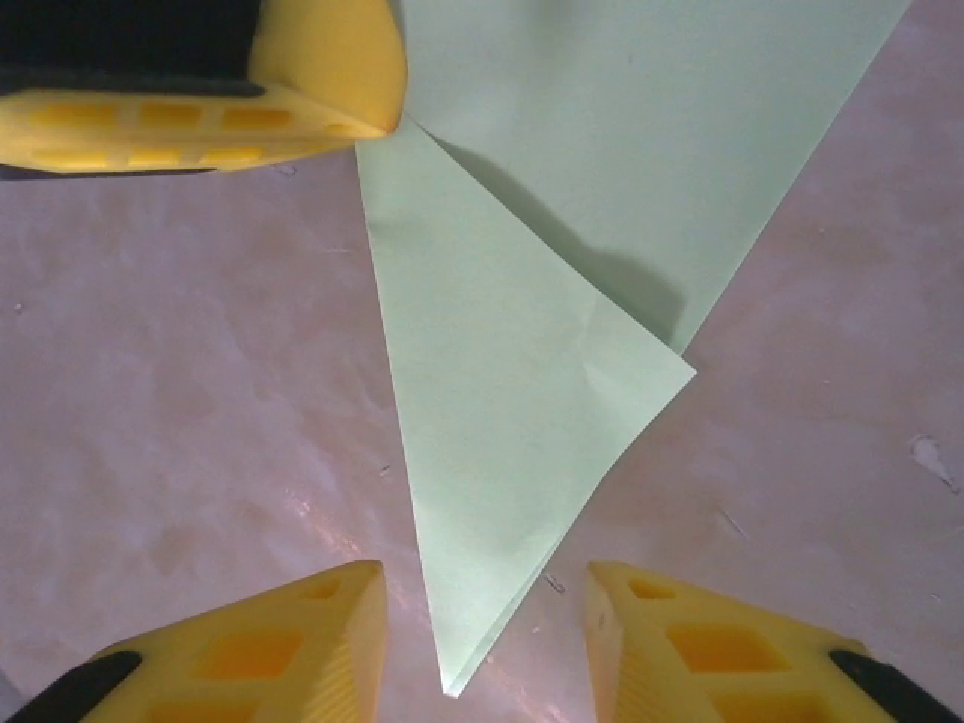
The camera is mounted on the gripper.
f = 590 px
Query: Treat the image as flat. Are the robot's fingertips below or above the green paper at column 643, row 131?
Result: below
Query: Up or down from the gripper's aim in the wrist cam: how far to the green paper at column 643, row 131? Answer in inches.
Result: up by 2.4
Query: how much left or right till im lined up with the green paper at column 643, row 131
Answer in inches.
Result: right by 1.6
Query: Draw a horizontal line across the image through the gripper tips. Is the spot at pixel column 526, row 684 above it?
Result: no
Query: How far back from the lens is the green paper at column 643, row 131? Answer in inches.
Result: 5.9
